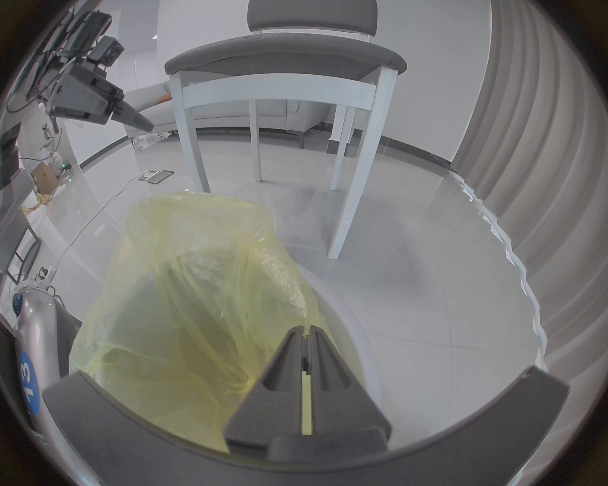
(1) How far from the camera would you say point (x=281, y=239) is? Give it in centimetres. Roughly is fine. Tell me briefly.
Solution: The depth is 50 cm.
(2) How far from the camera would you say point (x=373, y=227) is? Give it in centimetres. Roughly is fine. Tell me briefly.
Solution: The depth is 56 cm.
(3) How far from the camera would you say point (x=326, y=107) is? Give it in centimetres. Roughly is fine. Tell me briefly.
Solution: The depth is 116 cm.
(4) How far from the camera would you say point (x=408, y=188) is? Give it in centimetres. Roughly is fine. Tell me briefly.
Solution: The depth is 82 cm.
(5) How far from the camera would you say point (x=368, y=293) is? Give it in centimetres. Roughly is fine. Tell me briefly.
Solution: The depth is 39 cm.
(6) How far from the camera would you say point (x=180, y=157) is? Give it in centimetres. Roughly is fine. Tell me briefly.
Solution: The depth is 94 cm.
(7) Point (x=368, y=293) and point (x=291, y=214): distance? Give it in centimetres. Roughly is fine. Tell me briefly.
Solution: My estimate is 36 cm.
